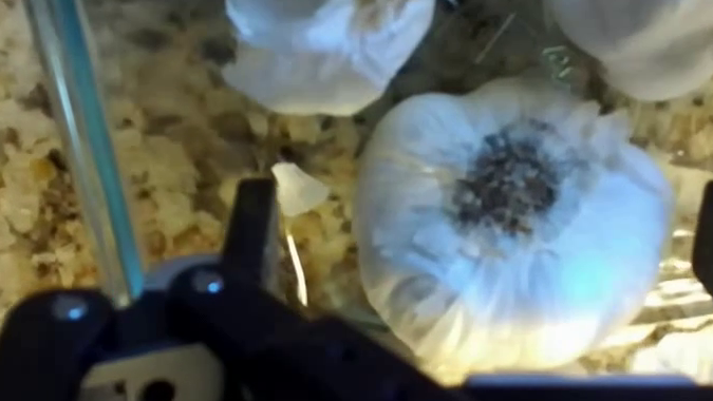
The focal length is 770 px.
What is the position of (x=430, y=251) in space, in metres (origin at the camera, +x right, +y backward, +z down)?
(0.014, -0.144, 0.009)

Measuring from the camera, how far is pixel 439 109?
15.1 cm

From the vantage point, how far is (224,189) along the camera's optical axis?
0.19 metres

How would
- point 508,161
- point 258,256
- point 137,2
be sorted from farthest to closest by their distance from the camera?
point 137,2 → point 508,161 → point 258,256

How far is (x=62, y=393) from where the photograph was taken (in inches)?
3.63

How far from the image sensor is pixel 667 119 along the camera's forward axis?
180mm

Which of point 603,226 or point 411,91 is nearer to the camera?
point 603,226

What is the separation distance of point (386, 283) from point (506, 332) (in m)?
0.02

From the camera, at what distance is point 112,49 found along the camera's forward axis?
181 millimetres

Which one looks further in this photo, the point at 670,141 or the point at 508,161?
the point at 670,141

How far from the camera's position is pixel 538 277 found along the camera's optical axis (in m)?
0.14

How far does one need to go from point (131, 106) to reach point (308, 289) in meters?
0.06

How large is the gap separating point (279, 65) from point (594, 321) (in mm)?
75

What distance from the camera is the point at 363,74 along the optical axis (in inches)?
5.84

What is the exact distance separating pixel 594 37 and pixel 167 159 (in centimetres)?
10.4

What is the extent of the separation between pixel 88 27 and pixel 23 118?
0.094ft

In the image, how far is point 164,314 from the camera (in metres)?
0.11

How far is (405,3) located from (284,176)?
61mm

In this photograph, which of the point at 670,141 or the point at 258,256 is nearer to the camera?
the point at 258,256

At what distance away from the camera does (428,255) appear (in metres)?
0.14

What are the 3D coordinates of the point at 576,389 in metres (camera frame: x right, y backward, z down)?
(0.027, -0.097, 0.023)

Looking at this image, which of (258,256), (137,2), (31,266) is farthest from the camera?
(31,266)

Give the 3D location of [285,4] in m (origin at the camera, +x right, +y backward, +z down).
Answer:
(-0.013, -0.137, -0.035)
